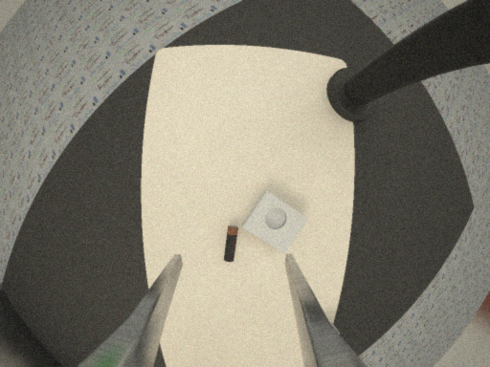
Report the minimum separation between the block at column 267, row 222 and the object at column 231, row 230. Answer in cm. Approximately 0.6cm
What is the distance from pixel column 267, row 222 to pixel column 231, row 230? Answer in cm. Approximately 4.9cm
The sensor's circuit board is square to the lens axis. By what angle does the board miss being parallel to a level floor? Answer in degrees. Approximately 3°
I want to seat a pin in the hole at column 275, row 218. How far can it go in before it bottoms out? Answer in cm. Approximately 0.7cm
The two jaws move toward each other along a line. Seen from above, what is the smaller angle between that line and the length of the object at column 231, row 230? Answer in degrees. Approximately 81°
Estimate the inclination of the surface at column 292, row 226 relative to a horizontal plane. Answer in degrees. Approximately 0°
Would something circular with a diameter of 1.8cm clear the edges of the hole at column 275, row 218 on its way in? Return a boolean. True
